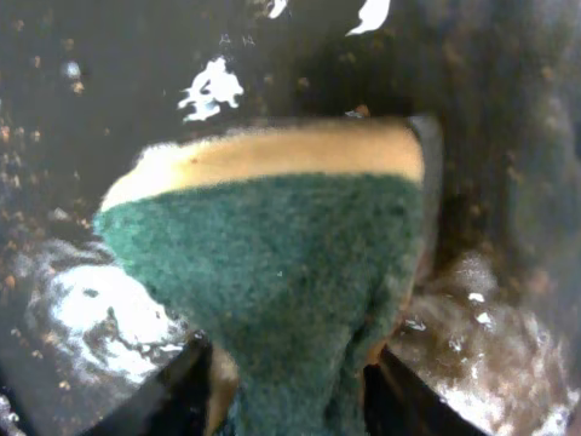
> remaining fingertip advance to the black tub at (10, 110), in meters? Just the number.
0.020
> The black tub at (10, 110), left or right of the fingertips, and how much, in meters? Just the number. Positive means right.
-0.063
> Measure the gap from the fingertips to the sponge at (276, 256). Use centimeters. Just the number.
3.9
